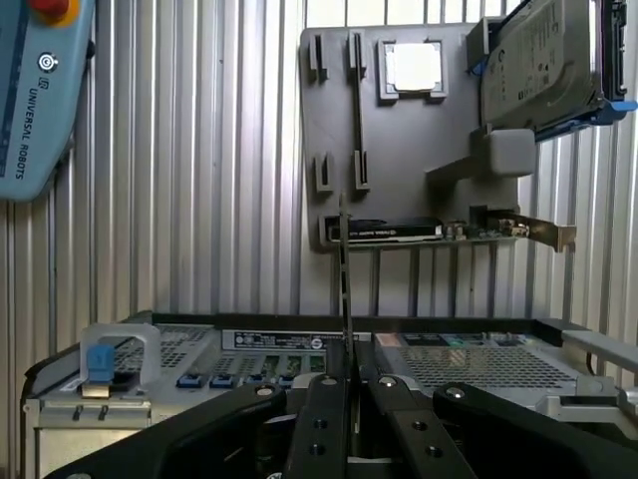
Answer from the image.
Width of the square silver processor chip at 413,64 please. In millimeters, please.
51 mm
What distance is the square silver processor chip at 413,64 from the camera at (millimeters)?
362 mm
